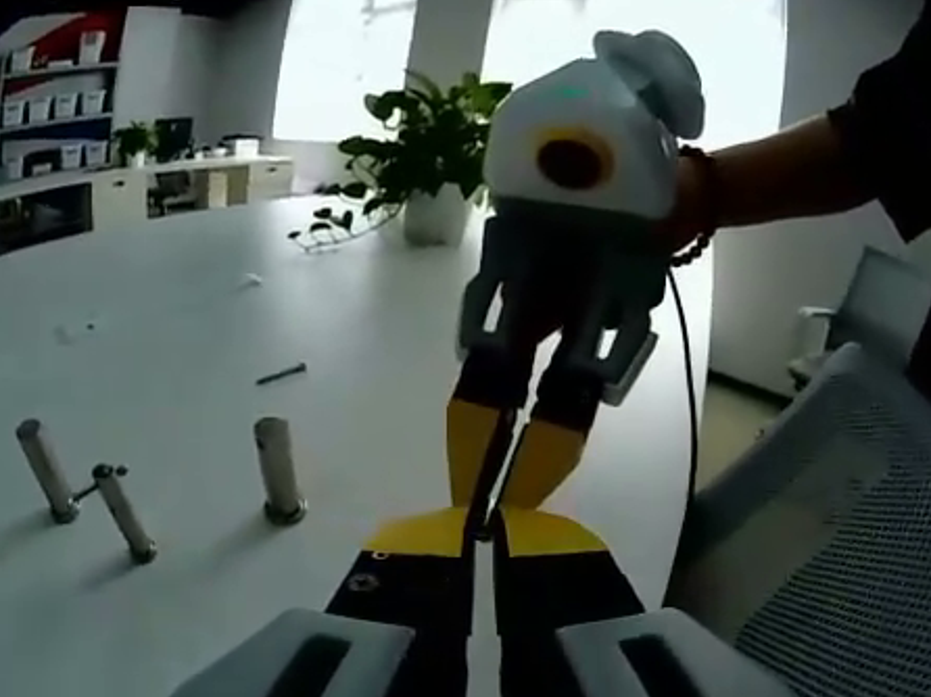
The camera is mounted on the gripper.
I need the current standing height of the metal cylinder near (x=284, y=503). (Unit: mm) about 66 millimetres
